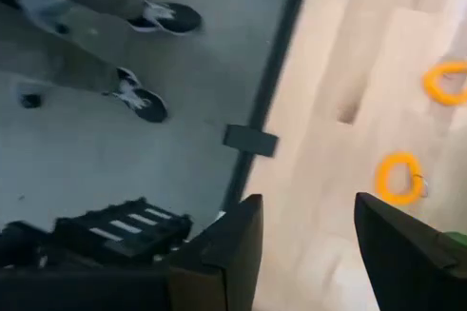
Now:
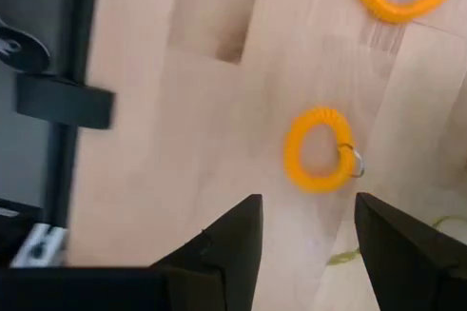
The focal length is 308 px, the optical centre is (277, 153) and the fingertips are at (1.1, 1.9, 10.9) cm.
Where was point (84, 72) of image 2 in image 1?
[262, 126]
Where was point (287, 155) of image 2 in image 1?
[378, 180]
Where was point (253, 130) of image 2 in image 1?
[358, 164]
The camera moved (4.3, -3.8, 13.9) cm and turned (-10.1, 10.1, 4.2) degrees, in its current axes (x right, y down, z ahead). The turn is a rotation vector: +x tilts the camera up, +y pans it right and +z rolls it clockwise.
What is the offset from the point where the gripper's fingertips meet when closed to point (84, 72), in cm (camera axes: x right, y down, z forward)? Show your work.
Match in image 1: (262, 126)
Lens distortion: small
With the camera's turn undone = (262, 126) rotated by (10.1, -10.1, -4.2) degrees = (201, 72)
Parallax in x = 201 − 84 = 117 px
Pixels from centre = 201 − 277 = -76 px
Depth = (focal length × move right − pixels from centre × move ahead) ÷ parallax = (308 × 4.3 − (-76) × 13.9) ÷ 117 = (1324.4 − (-1056.4)) ÷ 117 = 2380.8 ÷ 117 = 20.3 cm
Right of the camera ≈ -12.9 cm
Down from the camera ≈ -5.4 cm
Offset = (right, down, depth) − fingertips = (-12.9, -5.4, 20.3) − (1.1, 1.9, 10.9) = (-14.0, -7.3, 9.4) cm
Would closing now pinch that exact spot? no
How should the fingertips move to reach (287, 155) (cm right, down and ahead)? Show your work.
Match in image 1: (378, 180)
Lens distortion: small
With the camera's turn undone = (378, 180) rotated by (10.1, -10.1, -4.2) degrees = (320, 120)
Parallax in y = 120 − 155 = -35 px
Pixels from centre = 120 − 153 = -33 px
Depth = (focal length × move down − pixels from centre × move ahead) ÷ parallax = (308 × (-3.8) − (-33) × 13.9) ÷ (-35) = (-1170.4 − (-458.7)) ÷ (-35) = -711.7 ÷ (-35) = 20.3 cm
Right of the camera = (x − centre x) × depth ÷ focal length = (287 − 277) × 20.3 ÷ 308 = 0.7 cm
Down from the camera = (y − centre y) × depth ÷ focal length = (155 − 153) × 20.3 ÷ 308 = 0.1 cm
Offset = (right, down, depth) − fingertips = (0.7, 0.1, 20.3) − (1.1, 1.9, 10.9) = (-0.4, -1.8, 9.4) cm
Would closing now pinch that exact spot? no
